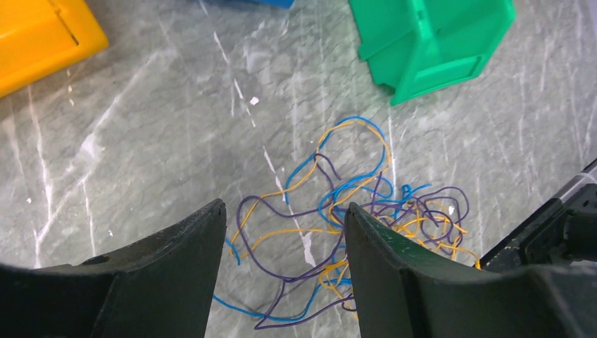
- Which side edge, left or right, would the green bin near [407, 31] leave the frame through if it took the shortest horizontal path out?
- Right.
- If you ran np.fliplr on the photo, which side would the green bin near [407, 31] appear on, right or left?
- Left.
